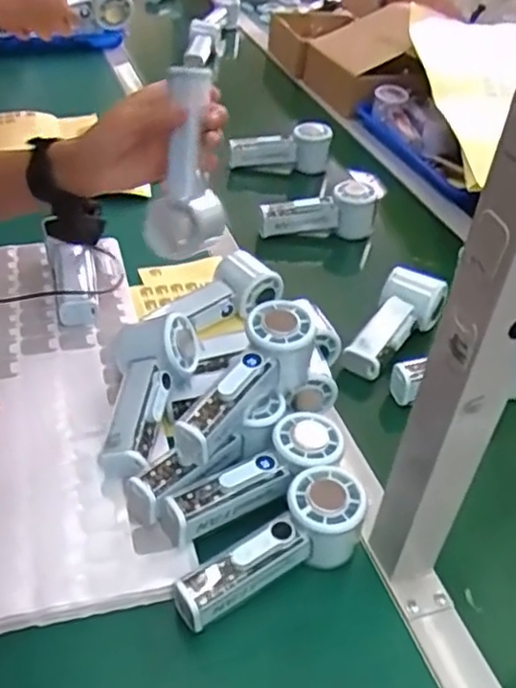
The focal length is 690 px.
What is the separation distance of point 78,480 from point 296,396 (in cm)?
20.6

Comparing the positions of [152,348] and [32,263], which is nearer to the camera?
[152,348]

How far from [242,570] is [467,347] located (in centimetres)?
22.3

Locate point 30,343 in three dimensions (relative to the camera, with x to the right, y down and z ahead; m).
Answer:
(-0.230, 0.000, 0.691)

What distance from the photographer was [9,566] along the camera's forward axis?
49.6 cm

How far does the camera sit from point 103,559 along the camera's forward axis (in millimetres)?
511

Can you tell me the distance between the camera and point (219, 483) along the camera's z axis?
0.527 m

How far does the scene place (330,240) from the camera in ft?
3.171

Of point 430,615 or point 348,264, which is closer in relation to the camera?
point 430,615

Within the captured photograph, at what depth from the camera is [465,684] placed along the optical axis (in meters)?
0.499

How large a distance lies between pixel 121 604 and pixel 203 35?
1.384 metres

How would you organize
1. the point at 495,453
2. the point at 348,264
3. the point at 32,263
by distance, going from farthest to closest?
the point at 348,264, the point at 32,263, the point at 495,453

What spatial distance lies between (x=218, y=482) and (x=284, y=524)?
0.061 metres

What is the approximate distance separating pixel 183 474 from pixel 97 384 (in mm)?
165

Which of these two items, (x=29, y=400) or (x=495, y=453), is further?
(x=495, y=453)

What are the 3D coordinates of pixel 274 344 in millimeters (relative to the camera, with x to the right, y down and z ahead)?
(13, 0, 558)

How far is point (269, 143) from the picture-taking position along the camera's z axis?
1.088m

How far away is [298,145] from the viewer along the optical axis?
42.68 inches

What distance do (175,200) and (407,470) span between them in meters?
0.286

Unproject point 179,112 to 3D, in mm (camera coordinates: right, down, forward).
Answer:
(-63, -184, 550)

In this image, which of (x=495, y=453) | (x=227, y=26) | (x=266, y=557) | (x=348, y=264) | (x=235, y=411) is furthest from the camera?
(x=227, y=26)

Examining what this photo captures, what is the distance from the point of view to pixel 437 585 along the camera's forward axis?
1.727ft

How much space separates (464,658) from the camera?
50.6 centimetres
